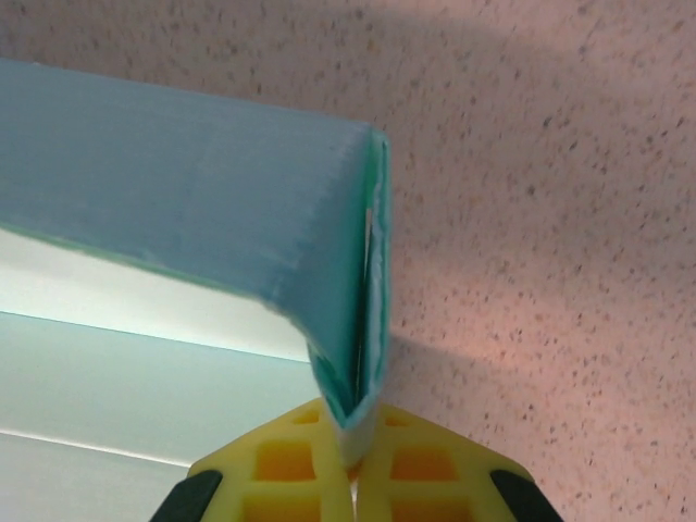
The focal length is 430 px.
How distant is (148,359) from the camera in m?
0.16

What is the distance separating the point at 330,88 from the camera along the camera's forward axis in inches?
7.56

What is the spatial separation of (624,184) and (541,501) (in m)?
0.18

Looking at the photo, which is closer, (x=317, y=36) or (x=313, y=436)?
(x=313, y=436)

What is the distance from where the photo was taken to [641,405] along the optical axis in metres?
0.20

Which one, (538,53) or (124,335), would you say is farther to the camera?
(538,53)

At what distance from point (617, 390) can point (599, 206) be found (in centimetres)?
8.6

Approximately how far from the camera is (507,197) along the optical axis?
7.61 inches

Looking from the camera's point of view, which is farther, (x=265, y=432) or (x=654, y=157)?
(x=654, y=157)

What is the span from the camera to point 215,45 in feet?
0.63

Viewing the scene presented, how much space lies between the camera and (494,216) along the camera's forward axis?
19.4 centimetres

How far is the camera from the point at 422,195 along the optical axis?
0.19 metres

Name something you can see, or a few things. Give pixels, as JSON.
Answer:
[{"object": "paper box", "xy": [185, 185]}]

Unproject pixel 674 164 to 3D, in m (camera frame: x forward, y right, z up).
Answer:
(0.193, 0.149, 0.046)

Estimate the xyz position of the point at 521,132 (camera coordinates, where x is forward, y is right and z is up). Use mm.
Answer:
(192, 78, 61)

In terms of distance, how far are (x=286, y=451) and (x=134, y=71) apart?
0.628 feet

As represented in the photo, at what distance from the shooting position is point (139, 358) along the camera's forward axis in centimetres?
15.8

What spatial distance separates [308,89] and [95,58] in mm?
98
